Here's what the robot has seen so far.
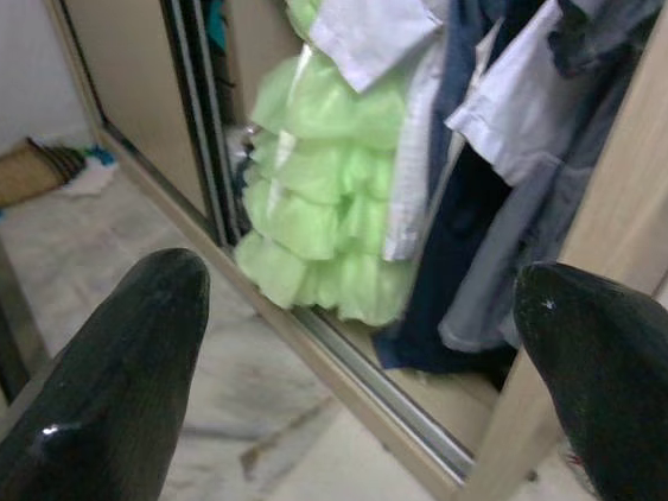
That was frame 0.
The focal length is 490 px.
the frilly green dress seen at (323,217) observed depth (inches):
26.6
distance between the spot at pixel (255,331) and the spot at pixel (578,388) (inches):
38.1
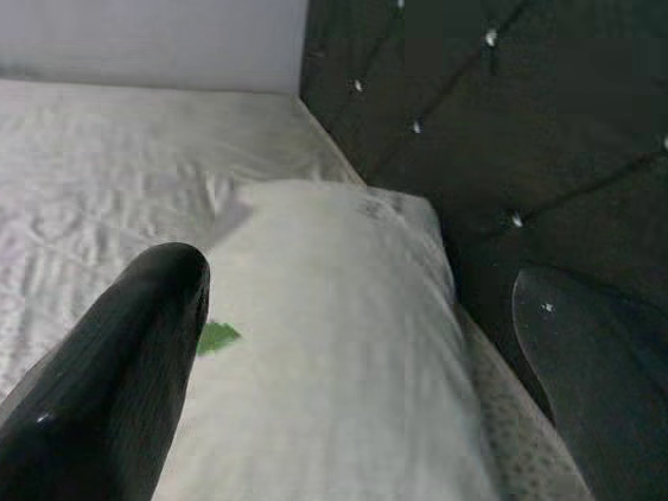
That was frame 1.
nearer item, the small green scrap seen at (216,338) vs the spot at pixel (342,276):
small green scrap seen at (216,338)
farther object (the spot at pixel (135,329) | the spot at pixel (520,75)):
spot at pixel (520,75)
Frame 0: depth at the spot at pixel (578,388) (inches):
3.1
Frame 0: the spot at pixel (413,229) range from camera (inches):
25.3
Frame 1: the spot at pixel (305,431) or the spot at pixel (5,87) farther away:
spot at pixel (5,87)
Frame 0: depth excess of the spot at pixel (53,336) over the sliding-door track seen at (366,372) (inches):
6.6
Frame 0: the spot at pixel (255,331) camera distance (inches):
39.9
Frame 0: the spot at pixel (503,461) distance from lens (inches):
21.4
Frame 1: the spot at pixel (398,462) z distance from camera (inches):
13.3
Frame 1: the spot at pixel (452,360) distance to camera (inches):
17.2
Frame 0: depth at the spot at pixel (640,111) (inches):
11.1
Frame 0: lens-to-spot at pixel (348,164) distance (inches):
25.5
